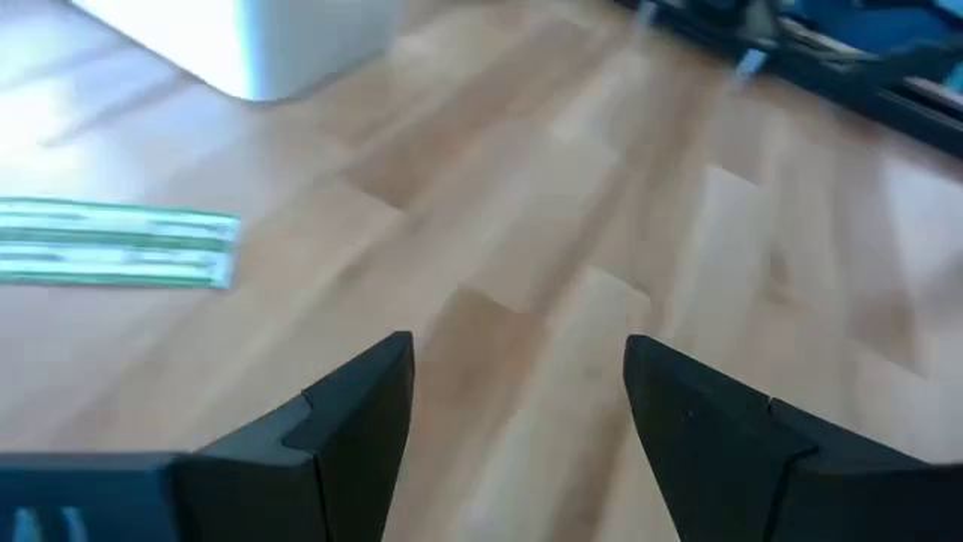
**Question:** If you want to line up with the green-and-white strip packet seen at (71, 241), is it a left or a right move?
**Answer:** left

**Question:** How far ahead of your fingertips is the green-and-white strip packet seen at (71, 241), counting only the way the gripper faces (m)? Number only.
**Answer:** 0.076

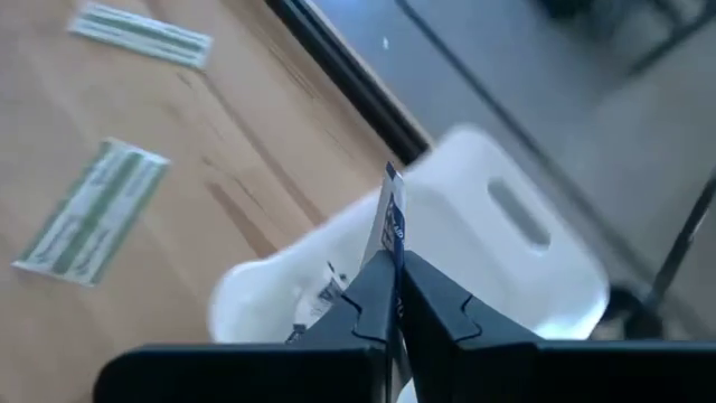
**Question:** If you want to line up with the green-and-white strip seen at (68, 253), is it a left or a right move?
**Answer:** left

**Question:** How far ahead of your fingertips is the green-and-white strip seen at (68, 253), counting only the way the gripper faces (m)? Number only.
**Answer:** 0.083

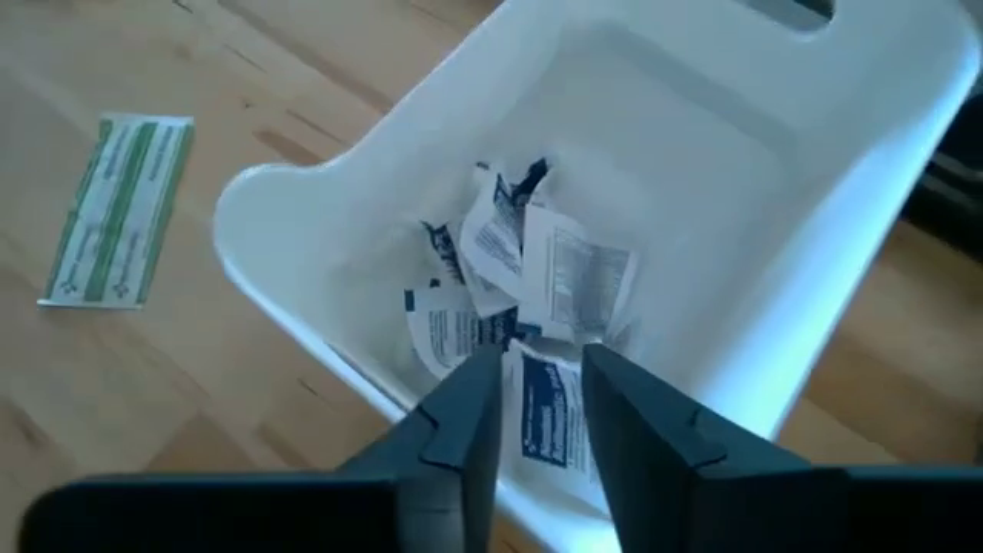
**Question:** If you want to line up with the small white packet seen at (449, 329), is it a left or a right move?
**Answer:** left

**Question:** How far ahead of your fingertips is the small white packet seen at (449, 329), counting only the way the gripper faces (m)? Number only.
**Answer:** 0.068

